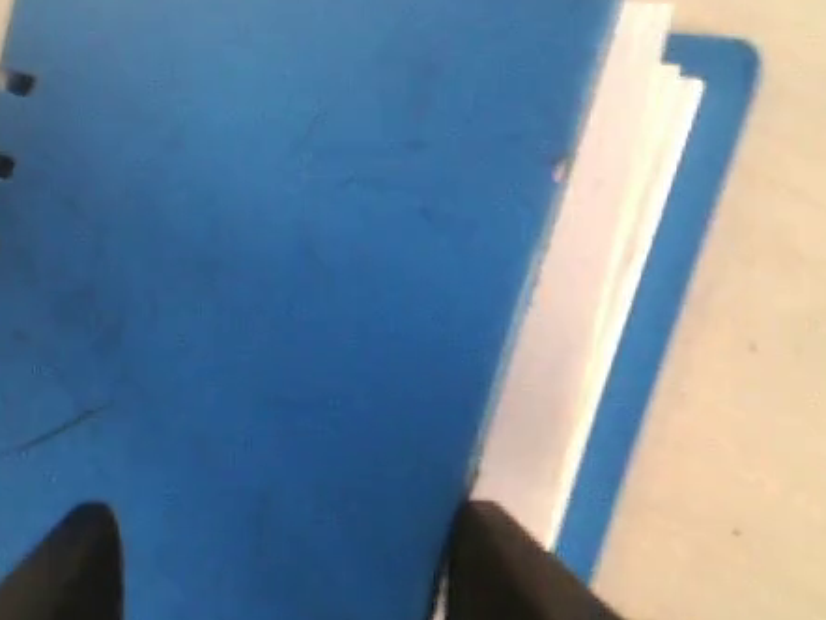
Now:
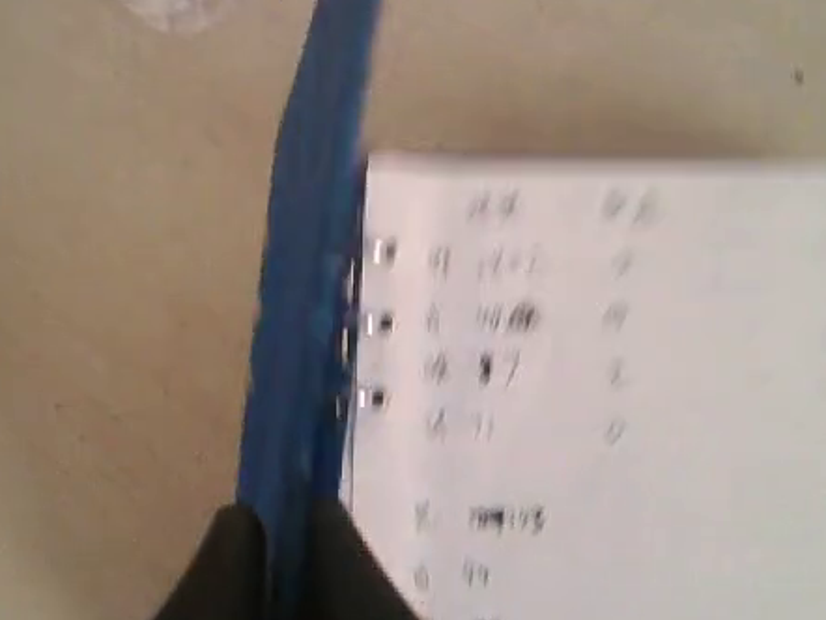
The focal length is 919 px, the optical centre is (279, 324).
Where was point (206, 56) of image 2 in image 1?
out of view
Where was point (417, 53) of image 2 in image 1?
out of view
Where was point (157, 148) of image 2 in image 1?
out of view
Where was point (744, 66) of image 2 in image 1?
out of view
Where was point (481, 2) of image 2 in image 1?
out of view
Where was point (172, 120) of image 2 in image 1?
out of view
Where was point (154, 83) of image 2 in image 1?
out of view
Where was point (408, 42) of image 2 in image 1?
out of view
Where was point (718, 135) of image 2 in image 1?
out of view
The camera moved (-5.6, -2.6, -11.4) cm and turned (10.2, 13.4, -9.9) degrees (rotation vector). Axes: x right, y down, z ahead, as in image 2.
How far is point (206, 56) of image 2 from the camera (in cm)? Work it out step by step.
Match in image 1: out of view, so can't triangulate
Depth ≈ 38.4 cm
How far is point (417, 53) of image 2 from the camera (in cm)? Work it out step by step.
Match in image 1: out of view, so can't triangulate
Depth ≈ 34.4 cm
